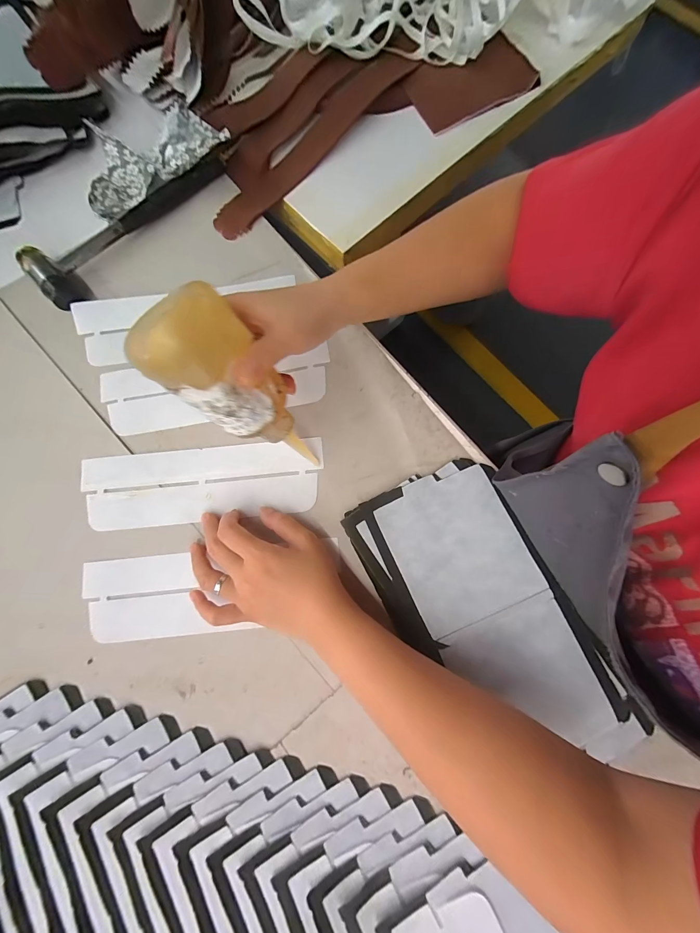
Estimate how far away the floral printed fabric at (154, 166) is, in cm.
33.1
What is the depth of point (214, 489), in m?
0.299
